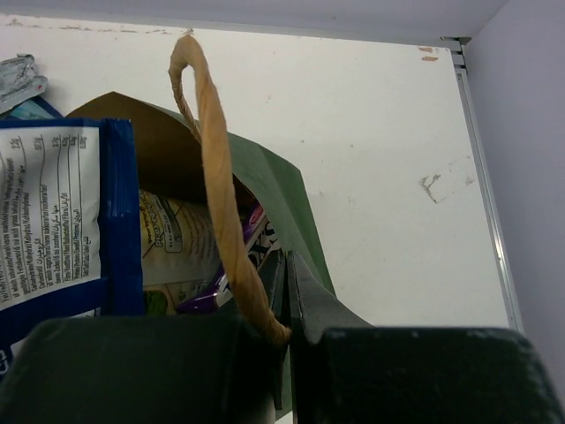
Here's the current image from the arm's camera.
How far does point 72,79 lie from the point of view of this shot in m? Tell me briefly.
I'd estimate 0.468 m.
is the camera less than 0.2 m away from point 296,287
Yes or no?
yes
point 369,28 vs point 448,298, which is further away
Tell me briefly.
Farther: point 369,28
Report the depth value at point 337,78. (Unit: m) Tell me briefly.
Point 337,78 sits about 0.550 m away.
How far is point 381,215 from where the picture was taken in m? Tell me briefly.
Estimated at 0.506 m.
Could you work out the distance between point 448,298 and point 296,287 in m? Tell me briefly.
It comes to 0.466 m.
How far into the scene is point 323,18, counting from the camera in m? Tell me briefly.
Roughly 0.563 m from the viewpoint.
